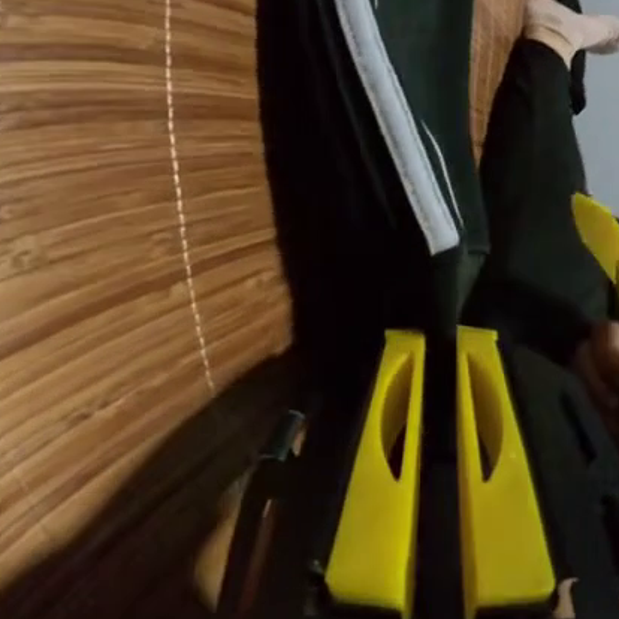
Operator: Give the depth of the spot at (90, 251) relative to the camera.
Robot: Roughly 135 mm
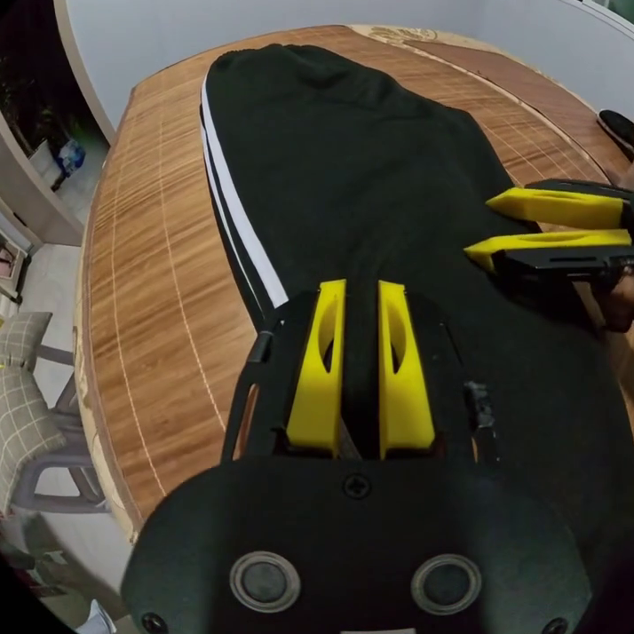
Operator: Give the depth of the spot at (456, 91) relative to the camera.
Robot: Roughly 337 mm
